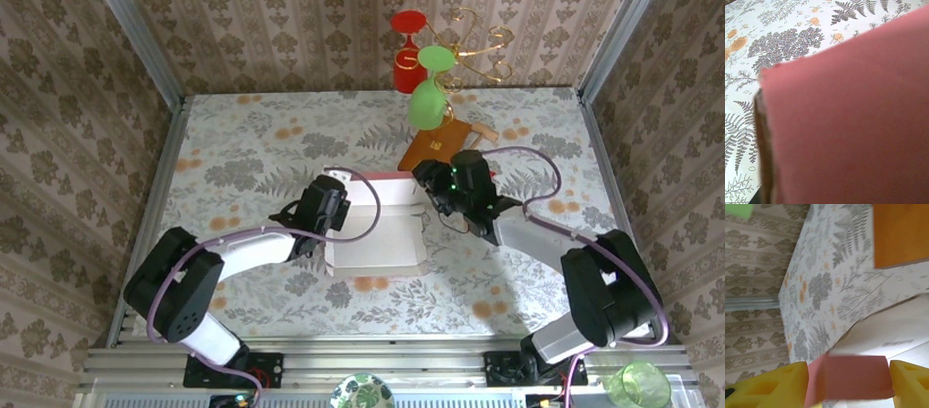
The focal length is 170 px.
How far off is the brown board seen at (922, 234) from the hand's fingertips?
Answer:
about 5.7 inches
